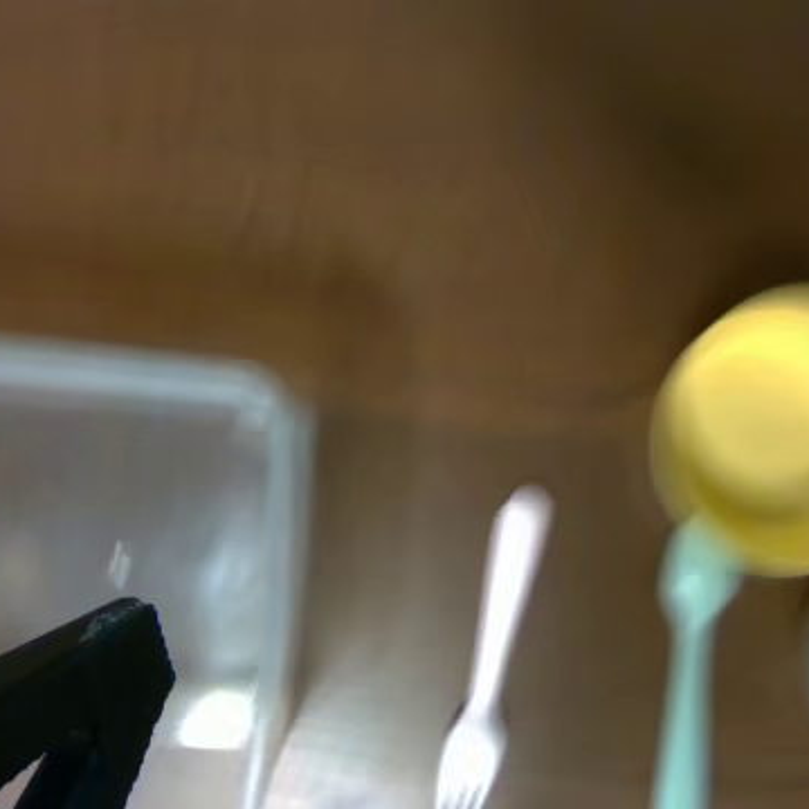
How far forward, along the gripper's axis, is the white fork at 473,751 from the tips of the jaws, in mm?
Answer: around 176 millimeters
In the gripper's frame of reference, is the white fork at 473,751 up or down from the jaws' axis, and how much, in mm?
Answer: down 226 millimeters
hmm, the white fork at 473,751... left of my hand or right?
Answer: left
